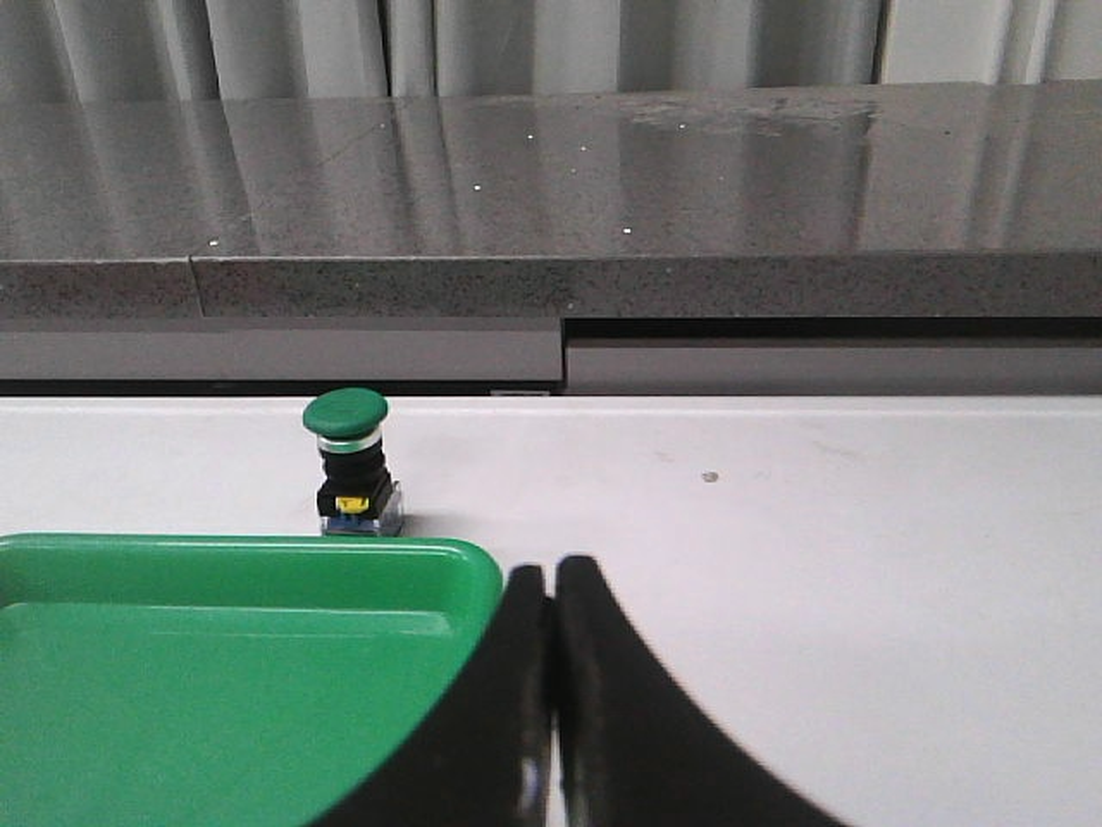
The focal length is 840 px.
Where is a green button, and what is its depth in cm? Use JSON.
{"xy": [350, 412], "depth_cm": 38.4}
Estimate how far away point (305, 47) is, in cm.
106.5
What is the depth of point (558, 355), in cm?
54.2
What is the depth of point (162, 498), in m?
0.47
